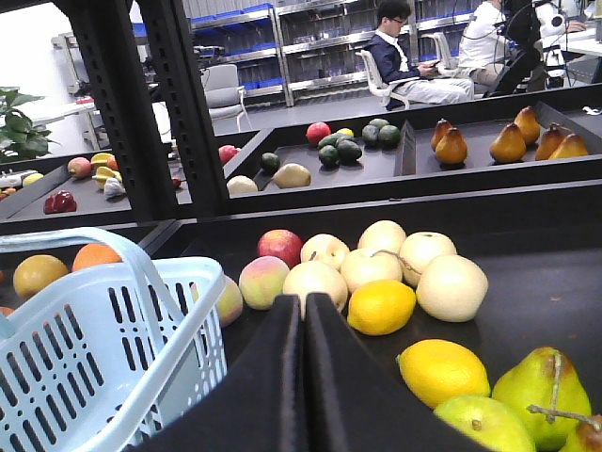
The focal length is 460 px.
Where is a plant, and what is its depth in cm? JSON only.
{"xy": [23, 141], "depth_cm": 259.9}
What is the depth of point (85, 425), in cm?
50.4
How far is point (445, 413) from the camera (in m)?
0.367
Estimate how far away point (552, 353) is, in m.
0.378
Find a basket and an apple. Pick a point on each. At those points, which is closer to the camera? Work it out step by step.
Basket: at (111, 352), depth ≈ 54.3 cm
Apple: at (420, 247), depth ≈ 63.6 cm
Comparison: 54.3 < 63.6
Closer: basket
